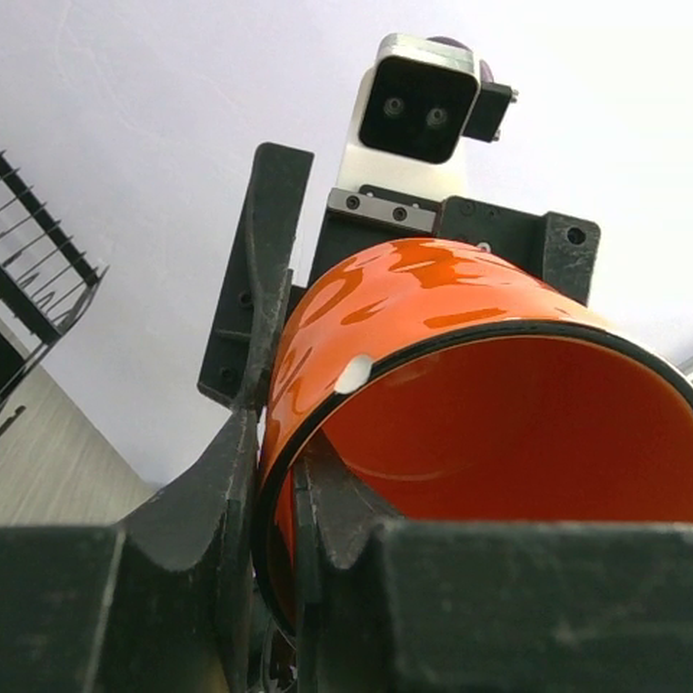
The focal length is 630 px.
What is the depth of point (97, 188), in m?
0.745
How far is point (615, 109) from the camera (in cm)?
74.3
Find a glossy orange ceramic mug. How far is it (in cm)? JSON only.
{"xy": [504, 417], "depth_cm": 17.0}
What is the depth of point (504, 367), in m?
0.164
